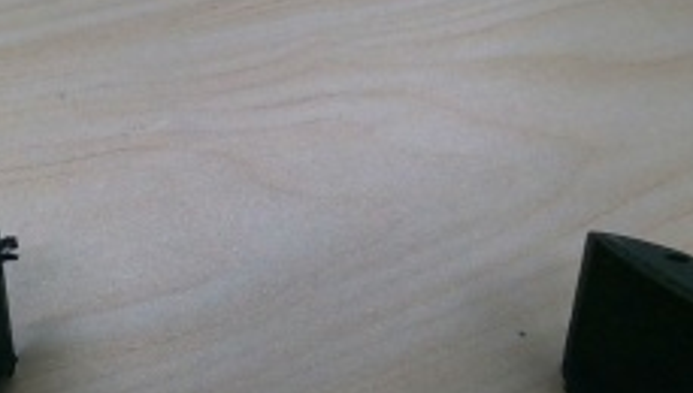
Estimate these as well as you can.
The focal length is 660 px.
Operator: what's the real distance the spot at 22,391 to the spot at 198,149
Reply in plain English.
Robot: The actual distance between the spot at 22,391 and the spot at 198,149 is close to 5.1 cm.
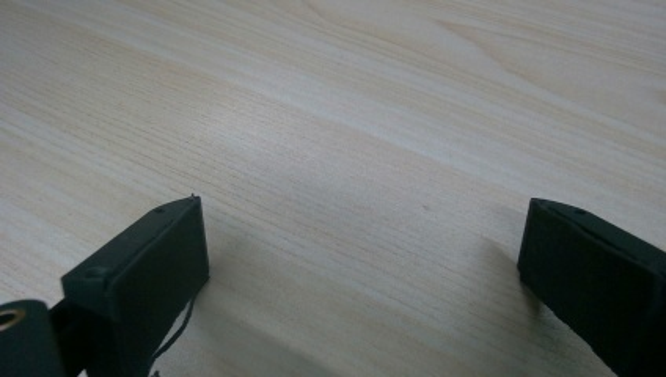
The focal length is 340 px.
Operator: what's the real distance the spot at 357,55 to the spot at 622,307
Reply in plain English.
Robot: The actual distance between the spot at 357,55 and the spot at 622,307 is close to 11.9 cm.
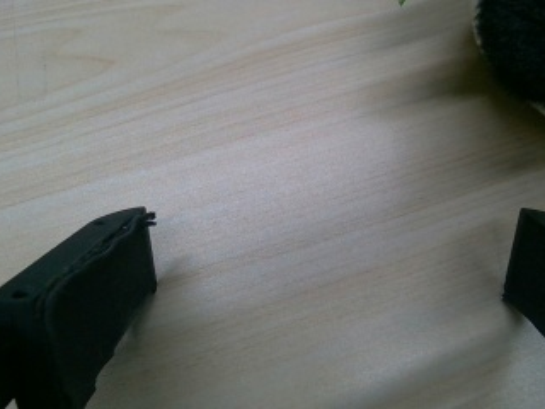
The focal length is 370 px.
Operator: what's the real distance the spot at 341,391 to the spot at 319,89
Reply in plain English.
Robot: The actual distance between the spot at 341,391 and the spot at 319,89 is close to 9.4 cm.
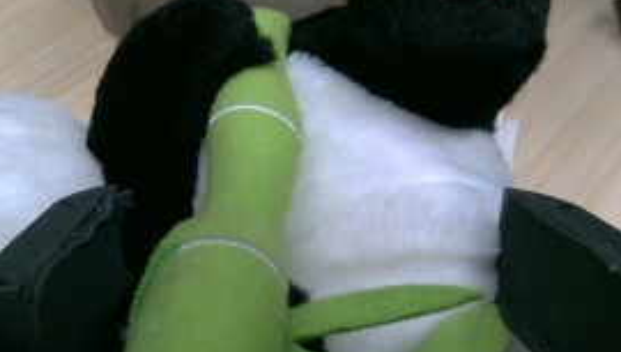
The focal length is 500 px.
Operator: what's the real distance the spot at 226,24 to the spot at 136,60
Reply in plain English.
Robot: The actual distance between the spot at 226,24 and the spot at 136,60 is close to 2.2 cm.
